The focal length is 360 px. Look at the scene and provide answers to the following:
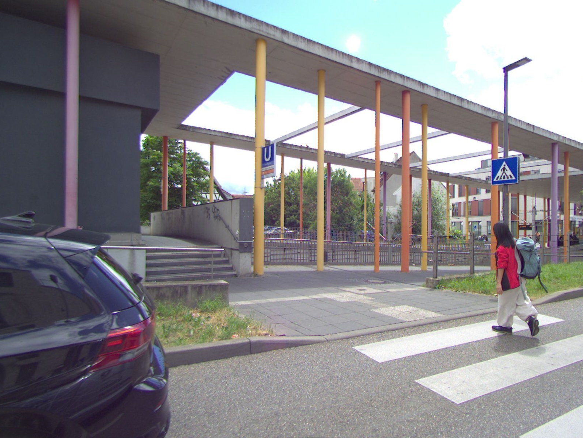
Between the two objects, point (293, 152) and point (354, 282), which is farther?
point (293, 152)

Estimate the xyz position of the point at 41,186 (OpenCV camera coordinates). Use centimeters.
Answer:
(-557, -69, 842)

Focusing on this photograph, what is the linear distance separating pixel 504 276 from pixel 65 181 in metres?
8.63

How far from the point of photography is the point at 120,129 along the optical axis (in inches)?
362

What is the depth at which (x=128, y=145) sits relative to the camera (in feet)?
30.5

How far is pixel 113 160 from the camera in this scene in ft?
30.0

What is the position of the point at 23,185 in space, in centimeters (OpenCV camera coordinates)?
(-587, -70, 830)

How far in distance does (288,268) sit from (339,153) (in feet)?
50.0

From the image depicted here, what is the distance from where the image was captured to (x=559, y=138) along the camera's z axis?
18569 millimetres

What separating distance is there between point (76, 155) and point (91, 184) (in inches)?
27.6

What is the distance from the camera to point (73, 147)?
830 cm

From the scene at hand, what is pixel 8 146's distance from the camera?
8139mm

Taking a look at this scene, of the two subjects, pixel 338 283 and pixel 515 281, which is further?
pixel 338 283

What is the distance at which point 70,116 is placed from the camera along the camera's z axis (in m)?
8.18

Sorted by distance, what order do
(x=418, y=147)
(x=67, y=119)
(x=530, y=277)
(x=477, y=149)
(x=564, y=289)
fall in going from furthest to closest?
(x=477, y=149)
(x=418, y=147)
(x=67, y=119)
(x=564, y=289)
(x=530, y=277)

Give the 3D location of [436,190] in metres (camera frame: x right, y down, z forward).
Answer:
(22.66, -4.22, 54.59)

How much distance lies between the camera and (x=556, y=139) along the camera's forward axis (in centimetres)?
1856

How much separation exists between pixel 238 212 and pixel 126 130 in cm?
337

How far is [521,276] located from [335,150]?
20.6 metres

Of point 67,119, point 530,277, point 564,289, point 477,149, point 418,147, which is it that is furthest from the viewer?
point 477,149

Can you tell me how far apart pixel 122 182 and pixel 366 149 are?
1694 cm

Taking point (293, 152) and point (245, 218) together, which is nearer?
point (245, 218)

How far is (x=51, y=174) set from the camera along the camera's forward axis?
850 cm
